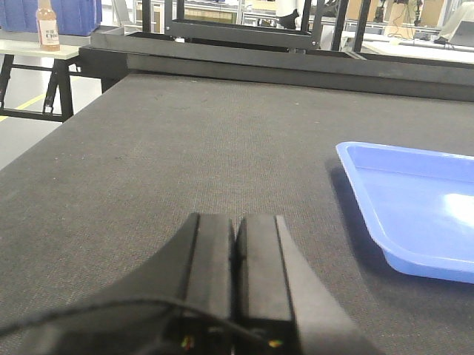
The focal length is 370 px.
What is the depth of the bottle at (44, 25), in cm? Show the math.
Physical size ≈ 5.6 cm
Edge pixels: (37, 27), (56, 24)
Size in pixels = √((56 − 37)² + (27 − 24)²) = 19 px
Depth = focal length × physical size ÷ size in pixels = 370 × 5.6 ÷ 19 = 109.1 cm
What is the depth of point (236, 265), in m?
0.089
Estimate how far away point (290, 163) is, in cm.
51.1
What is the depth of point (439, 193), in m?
0.459
